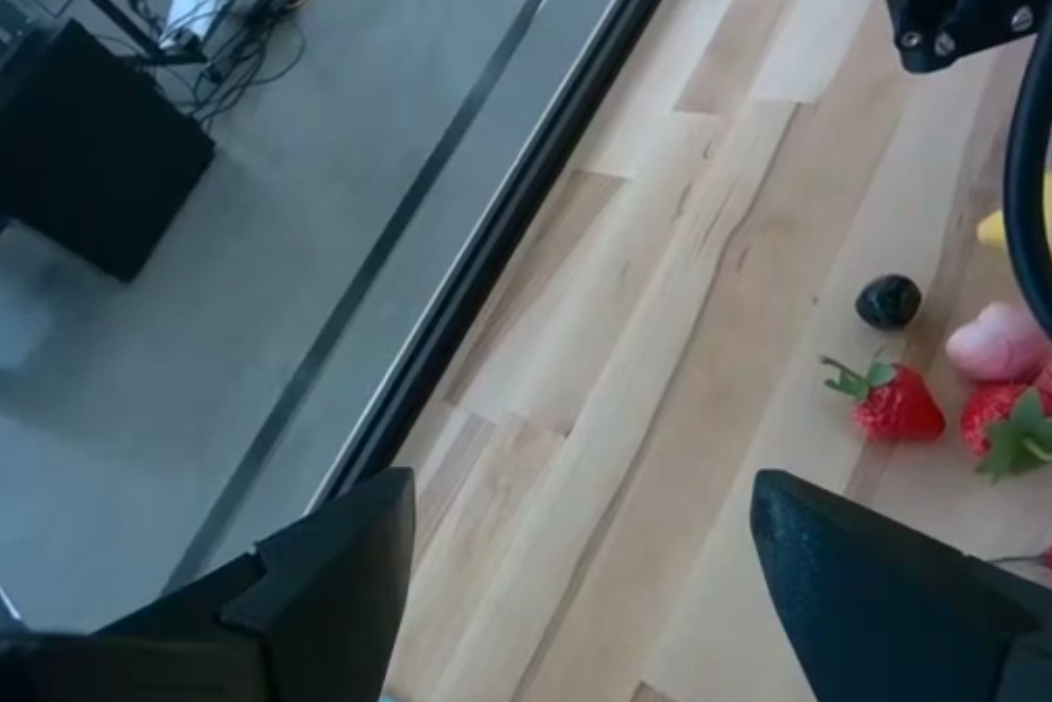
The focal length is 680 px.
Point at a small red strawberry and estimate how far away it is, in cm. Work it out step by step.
Pixel: (896, 411)
Edge pixels: (878, 438), (886, 363)
Span in the image = sqrt((886 - 878)**2 + (438 - 363)**2) = 75 px
Physical span ~ 3.1 cm
Distance from the camera = focal length * physical span / span in the image = 680 * 3.1 / 75 = 28.1 cm
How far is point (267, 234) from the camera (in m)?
2.243
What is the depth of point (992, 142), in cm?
32.3
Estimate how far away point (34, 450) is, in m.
2.293
